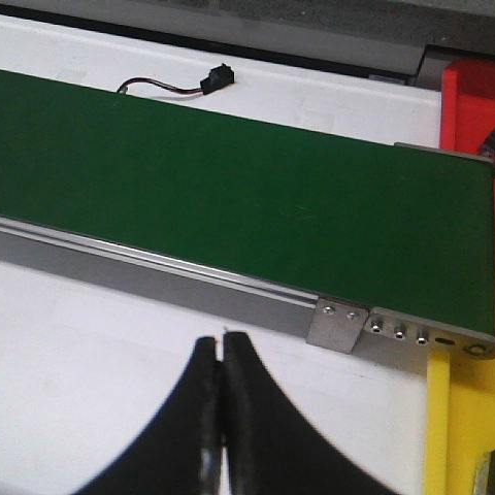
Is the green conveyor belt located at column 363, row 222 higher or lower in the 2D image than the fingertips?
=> higher
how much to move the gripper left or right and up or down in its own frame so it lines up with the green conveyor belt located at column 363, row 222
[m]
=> 0.100 to the right, then 0.048 down
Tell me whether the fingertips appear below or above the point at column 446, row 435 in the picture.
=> above
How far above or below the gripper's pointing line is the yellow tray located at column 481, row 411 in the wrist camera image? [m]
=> 0.168 down
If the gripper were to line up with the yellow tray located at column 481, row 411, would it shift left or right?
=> right
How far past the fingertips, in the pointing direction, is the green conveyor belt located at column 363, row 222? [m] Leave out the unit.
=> 0.248
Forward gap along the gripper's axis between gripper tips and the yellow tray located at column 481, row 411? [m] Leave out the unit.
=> 0.193
